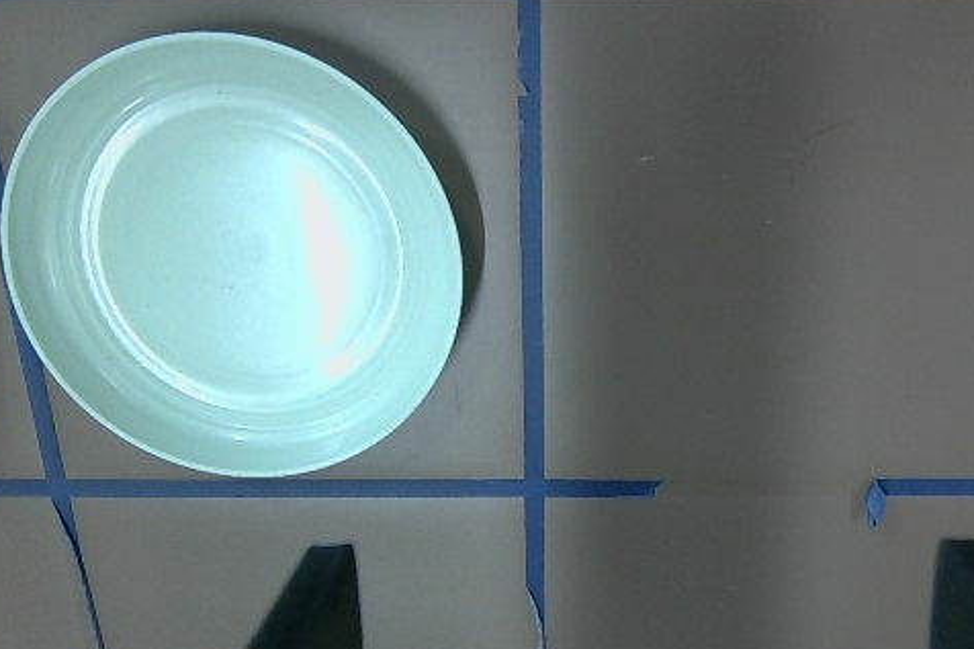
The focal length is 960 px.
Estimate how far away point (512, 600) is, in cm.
49.8
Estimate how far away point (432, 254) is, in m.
0.42
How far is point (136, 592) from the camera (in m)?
0.50
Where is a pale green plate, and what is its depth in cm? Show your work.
Position in the image: (234, 254)
Endpoints: (61, 85), (400, 424)
Apparent size = sqrt((400 - 61)^2 + (424 - 85)^2) = 479 px
Actual size: about 19.8 cm
Distance from the camera = focal length * actual size / apparent size = 960 * 19.8 / 479 = 39.7 cm
